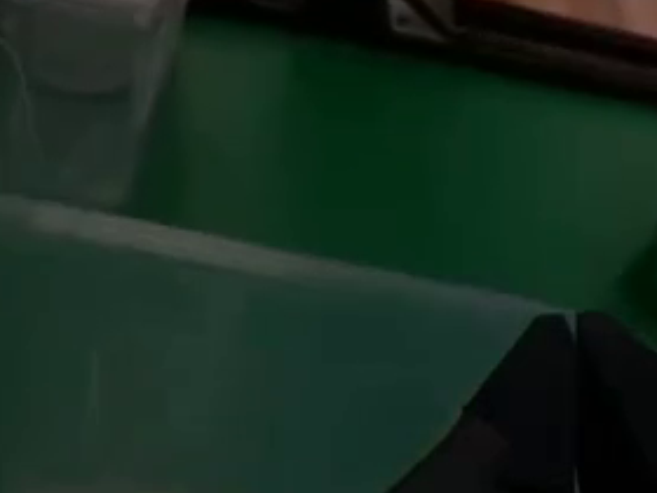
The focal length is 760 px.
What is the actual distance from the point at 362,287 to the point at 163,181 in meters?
0.20

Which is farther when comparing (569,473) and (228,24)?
(228,24)

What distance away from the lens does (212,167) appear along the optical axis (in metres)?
0.46

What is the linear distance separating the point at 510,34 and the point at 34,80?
14.26 inches

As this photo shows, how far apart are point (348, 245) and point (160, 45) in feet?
0.48

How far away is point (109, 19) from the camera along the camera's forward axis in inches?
12.14

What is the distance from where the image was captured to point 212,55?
51.2 centimetres

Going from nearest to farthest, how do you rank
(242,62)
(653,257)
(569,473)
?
(569,473), (653,257), (242,62)

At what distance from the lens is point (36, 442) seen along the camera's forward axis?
1.068 ft

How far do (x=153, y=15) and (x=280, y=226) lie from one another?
0.515 ft

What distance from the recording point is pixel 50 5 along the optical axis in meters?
0.30

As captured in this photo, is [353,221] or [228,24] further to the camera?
[228,24]

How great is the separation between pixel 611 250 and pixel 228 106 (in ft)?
0.85

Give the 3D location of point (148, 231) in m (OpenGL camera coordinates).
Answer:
(-0.060, 0.006, -0.279)

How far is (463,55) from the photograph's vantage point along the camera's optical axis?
0.56m

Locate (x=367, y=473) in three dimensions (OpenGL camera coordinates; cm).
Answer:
(1.8, -9.8, -34.0)

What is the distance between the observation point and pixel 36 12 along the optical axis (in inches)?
12.60

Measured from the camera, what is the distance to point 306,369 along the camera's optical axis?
1.003ft

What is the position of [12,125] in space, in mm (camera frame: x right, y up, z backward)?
(-141, 56, -380)

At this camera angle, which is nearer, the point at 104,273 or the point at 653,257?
the point at 104,273

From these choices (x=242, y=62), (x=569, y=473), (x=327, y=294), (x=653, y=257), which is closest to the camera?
(x=569, y=473)

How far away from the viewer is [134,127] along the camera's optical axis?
384mm

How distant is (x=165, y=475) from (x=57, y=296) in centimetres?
9.7
